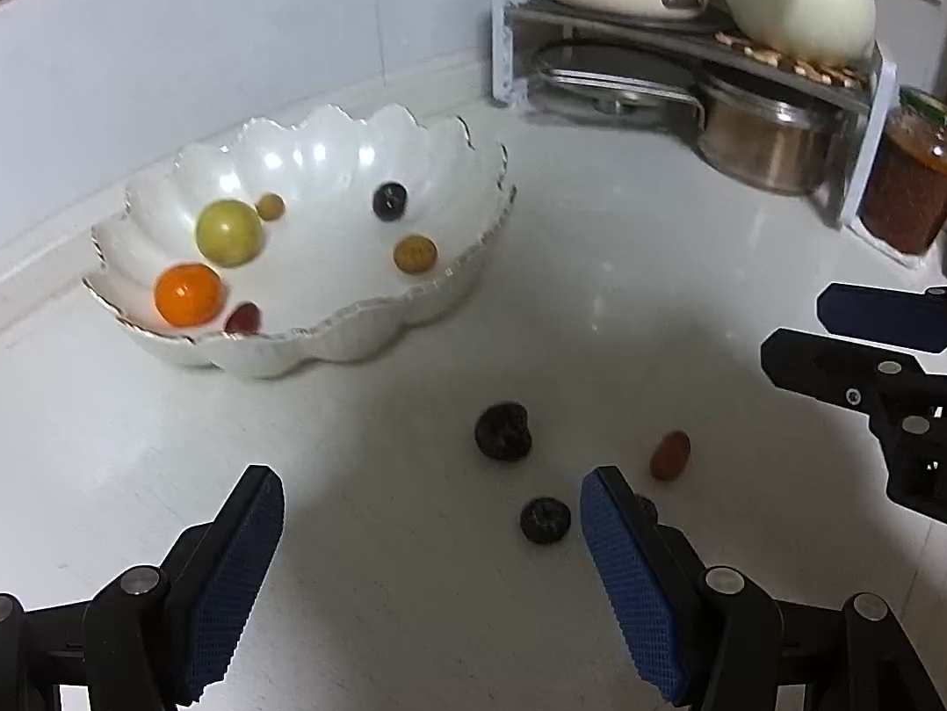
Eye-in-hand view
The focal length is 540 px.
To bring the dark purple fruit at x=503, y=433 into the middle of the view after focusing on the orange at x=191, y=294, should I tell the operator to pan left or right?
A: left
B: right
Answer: B
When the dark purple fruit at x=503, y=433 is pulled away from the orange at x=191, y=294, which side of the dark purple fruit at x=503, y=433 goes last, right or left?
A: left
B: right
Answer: A
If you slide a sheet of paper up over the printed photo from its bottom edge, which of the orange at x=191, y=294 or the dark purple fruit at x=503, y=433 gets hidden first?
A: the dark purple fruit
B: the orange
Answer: A
